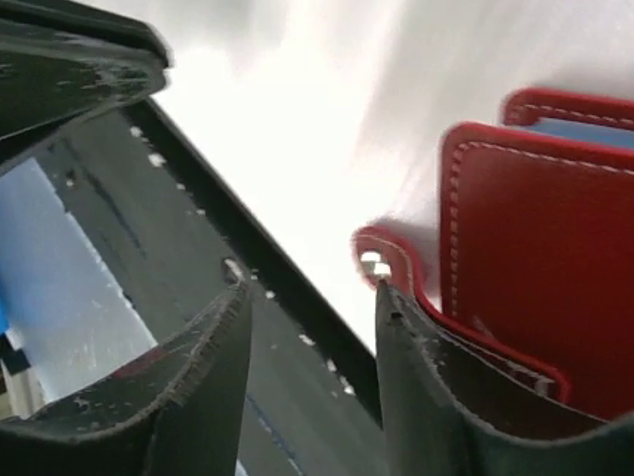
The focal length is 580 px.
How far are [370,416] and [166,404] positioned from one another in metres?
0.133

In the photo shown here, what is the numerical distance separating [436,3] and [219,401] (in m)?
0.093

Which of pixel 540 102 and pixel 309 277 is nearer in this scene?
pixel 540 102

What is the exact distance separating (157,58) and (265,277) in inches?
3.87

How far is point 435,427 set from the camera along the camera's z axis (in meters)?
0.075

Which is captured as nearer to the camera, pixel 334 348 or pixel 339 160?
pixel 339 160

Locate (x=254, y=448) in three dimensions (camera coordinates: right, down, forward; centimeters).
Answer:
(-2.9, 9.9, 27.7)

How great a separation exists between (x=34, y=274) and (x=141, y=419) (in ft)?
1.602

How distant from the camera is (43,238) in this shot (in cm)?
43.9

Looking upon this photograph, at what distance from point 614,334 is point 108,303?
0.331 meters

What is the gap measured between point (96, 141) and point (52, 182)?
96mm

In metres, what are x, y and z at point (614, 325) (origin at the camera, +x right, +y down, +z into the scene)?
(0.050, 0.015, 0.096)

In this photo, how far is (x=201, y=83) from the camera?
0.208 metres

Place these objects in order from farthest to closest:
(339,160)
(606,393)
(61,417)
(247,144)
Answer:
1. (247,144)
2. (339,160)
3. (606,393)
4. (61,417)

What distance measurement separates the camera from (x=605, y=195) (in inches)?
3.51

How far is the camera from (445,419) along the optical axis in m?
0.070

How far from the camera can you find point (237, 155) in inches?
8.18

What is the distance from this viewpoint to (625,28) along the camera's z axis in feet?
0.319

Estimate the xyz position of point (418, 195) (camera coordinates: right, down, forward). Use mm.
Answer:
(26, -11, 148)

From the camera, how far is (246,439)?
0.281 m

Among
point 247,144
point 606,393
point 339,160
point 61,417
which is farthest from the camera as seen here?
point 247,144

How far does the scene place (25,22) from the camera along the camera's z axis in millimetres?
133

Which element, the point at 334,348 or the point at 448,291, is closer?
the point at 448,291
